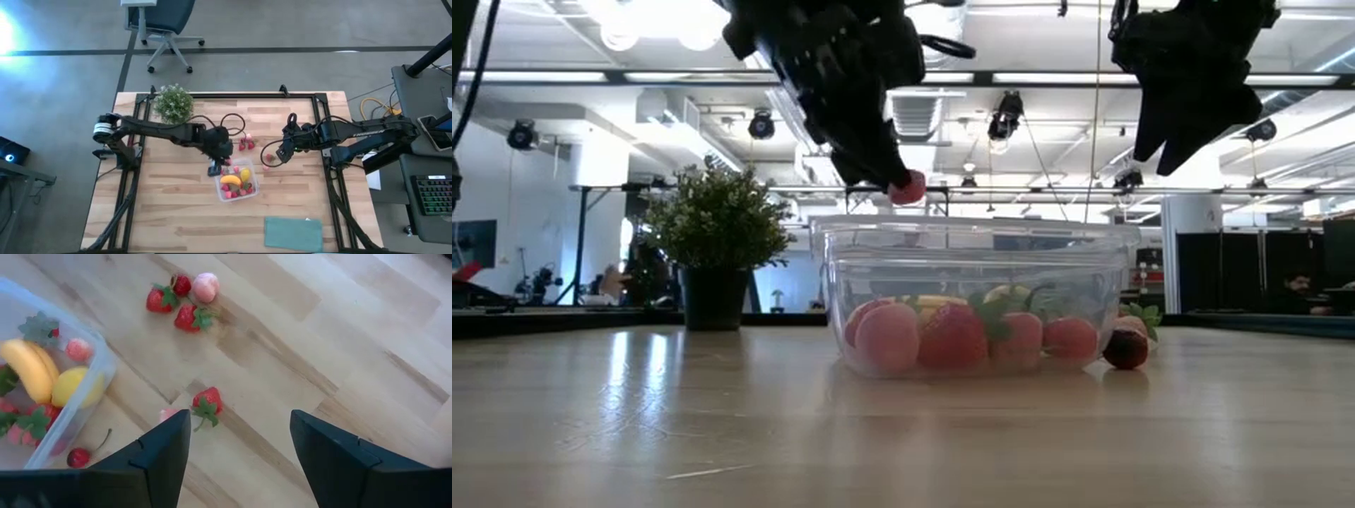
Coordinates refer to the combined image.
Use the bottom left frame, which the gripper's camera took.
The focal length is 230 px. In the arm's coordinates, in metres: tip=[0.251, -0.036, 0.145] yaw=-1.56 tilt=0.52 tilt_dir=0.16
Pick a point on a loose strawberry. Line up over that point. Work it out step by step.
Loose strawberry: at (207, 402)
Spot straight below the gripper: (246, 418)
Gap right in the picture ≈ -0.040 m
Gap up in the picture ≈ 0.017 m
Picture right, in the arm's axes = (cos(yaw), sin(yaw)) = (cos(-1.56), sin(-1.56)) = (0.011, -1.000)
Picture up, in the arm's axes = (-sin(yaw), cos(yaw)) = (1.000, 0.011)
Move = gap right · picture right + gap up · picture up = -0.040 · (0.011, -1.000) + 0.017 · (1.000, 0.011) = (0.017, 0.040) m
New position = tip + move = (0.251, -0.036) + (0.017, 0.040) = (0.268, 0.004) m
Distance to move = √(0.017² + 0.040²) = 0.043 m
Lined up to begin with (within 0.02 m)? 0.043 ≥ 0.02, so no
